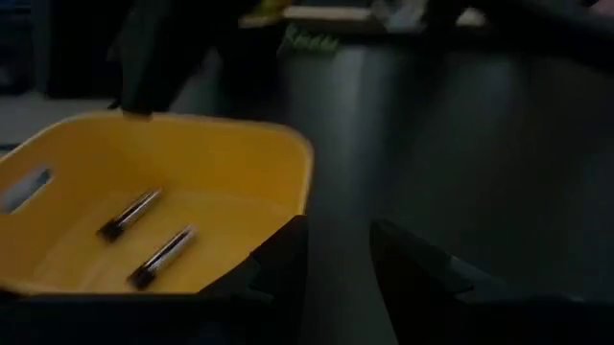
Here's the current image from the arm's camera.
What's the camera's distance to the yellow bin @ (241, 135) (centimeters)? approximately 19.0 cm
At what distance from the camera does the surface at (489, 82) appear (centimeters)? approximately 38.4 cm
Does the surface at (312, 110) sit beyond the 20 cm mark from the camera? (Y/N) Y
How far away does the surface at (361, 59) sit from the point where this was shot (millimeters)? approximately 424 mm
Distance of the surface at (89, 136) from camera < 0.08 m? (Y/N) N
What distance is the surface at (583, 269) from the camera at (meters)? approximately 0.188 m
